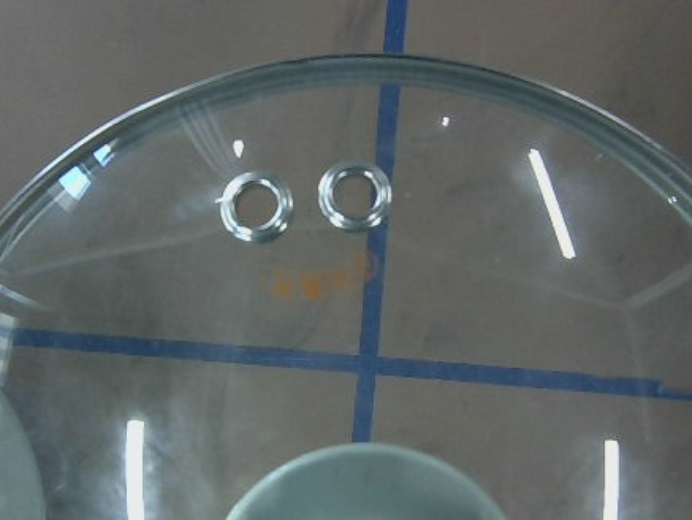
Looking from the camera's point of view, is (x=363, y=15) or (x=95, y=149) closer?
(x=95, y=149)

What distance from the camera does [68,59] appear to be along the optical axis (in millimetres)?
376

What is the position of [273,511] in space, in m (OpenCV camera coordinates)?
(-0.015, 0.053, 0.151)

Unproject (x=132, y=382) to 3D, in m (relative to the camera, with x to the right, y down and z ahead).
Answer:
(-0.099, 0.057, 0.332)

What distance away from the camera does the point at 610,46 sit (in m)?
0.37

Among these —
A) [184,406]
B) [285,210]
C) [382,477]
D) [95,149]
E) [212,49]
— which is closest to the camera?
[382,477]

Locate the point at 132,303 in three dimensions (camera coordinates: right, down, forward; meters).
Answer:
(-0.096, 0.019, 0.324)

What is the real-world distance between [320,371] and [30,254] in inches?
8.04

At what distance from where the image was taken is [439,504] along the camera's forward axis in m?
0.15

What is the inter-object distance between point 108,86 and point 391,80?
236 mm

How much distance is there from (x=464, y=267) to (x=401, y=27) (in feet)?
0.41

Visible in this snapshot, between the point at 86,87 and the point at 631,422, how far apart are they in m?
0.33

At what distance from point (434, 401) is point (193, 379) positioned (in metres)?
0.13

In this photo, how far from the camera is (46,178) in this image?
0.19 meters

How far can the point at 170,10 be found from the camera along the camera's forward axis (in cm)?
37.2

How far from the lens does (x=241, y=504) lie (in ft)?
0.50

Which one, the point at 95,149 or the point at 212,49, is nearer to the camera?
the point at 95,149

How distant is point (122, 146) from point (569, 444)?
0.909 ft

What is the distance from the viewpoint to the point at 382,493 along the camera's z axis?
0.15m

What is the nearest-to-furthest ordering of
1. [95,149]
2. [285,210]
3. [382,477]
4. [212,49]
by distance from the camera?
[382,477] → [95,149] → [285,210] → [212,49]

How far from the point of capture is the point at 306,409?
379mm

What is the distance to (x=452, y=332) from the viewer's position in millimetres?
379

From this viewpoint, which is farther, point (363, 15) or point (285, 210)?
point (363, 15)
